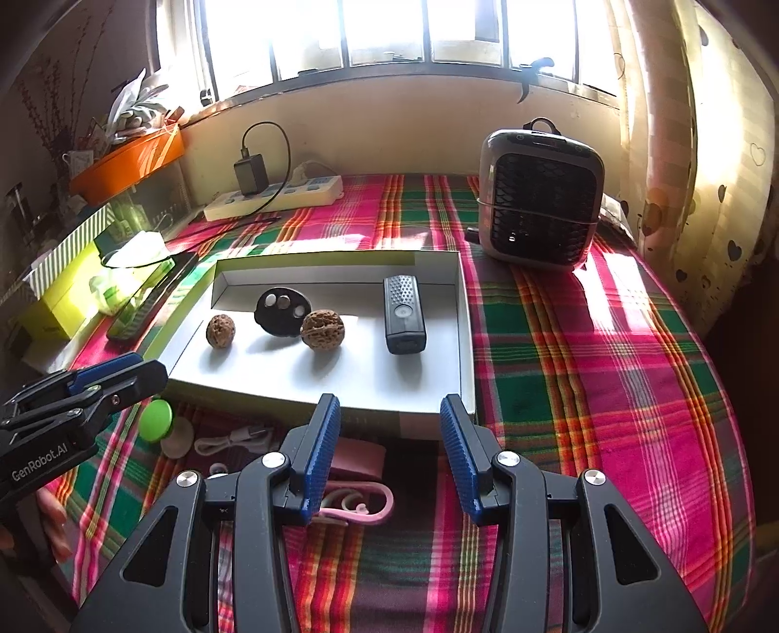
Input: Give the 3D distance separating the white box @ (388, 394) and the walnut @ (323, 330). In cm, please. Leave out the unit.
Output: 6.1
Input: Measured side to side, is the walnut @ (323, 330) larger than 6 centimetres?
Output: No.
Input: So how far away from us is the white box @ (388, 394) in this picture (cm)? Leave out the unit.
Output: 18.8
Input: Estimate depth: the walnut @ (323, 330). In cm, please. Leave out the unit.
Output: 20.1
